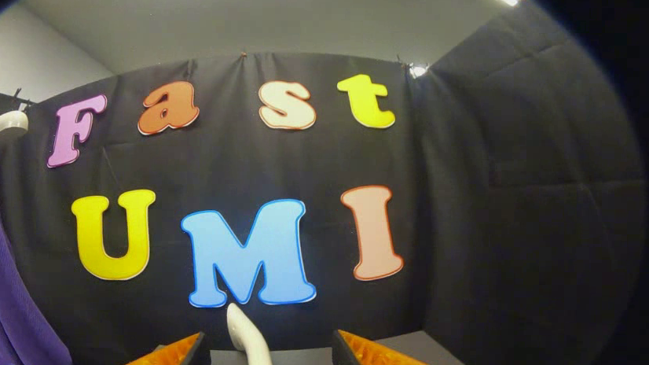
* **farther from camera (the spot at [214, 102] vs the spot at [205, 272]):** The spot at [214, 102].
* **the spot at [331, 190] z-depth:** 29 inches.
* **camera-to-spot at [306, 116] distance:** 32 inches.
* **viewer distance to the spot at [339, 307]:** 26 inches.
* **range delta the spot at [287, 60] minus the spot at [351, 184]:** 5 inches.
